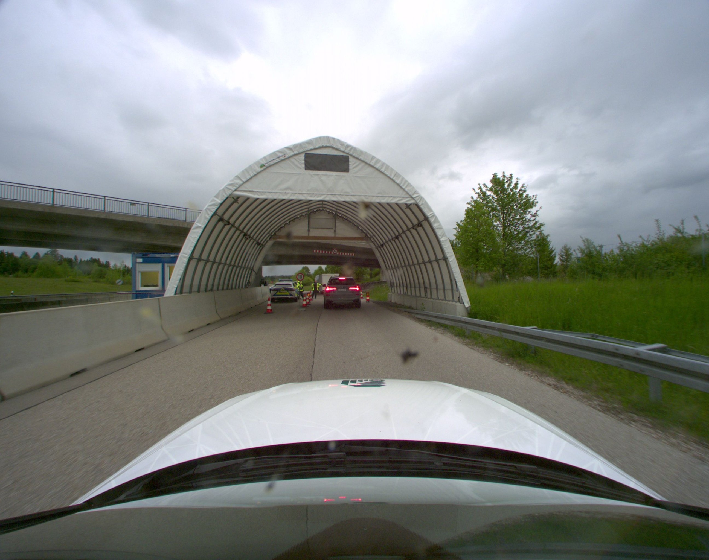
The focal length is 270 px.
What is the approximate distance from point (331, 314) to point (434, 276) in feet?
16.8

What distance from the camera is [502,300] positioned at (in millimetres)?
9990

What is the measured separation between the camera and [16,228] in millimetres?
18359

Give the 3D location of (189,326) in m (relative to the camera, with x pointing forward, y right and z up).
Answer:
(8.30, -5.33, -1.47)

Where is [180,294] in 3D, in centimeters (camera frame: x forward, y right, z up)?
(942, -634, -56)

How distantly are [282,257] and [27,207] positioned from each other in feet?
68.1

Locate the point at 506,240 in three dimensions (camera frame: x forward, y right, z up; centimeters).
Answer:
(2354, 1306, 330)

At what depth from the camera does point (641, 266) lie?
36.7 feet

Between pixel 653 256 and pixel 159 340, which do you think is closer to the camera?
pixel 159 340

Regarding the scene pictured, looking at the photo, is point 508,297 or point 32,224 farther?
point 32,224

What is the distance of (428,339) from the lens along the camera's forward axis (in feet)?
22.1

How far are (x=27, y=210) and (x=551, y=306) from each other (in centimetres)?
2904

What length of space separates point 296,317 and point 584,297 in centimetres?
948

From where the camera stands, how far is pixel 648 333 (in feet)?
15.8

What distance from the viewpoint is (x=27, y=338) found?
4022 mm

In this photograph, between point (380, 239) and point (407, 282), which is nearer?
point (407, 282)

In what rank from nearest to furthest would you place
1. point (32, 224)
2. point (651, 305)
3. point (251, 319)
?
point (651, 305)
point (251, 319)
point (32, 224)

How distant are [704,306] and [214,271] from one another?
14917mm

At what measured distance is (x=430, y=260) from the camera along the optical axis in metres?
12.4

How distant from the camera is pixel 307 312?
12602mm

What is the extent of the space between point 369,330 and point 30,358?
6.60m

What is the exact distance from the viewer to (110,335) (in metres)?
5.46

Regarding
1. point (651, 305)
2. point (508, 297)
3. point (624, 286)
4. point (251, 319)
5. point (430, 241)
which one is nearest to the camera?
point (651, 305)
